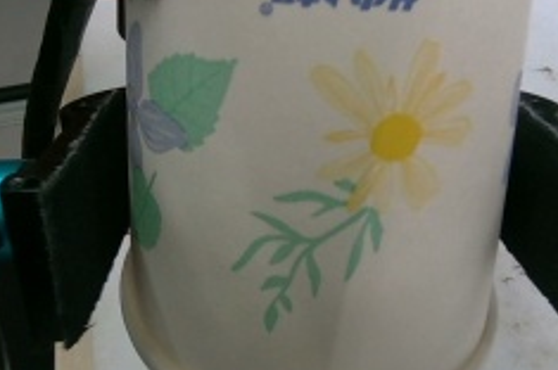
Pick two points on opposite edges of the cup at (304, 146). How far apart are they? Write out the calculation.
Physical size ~ 6.1 cm
Edges: (129, 144), (509, 150)
Apparent size = sqrt((509 - 129)**2 + (150 - 144)**2) = 380 px
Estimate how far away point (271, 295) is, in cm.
7.7
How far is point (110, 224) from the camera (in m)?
0.090
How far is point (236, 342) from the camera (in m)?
0.080
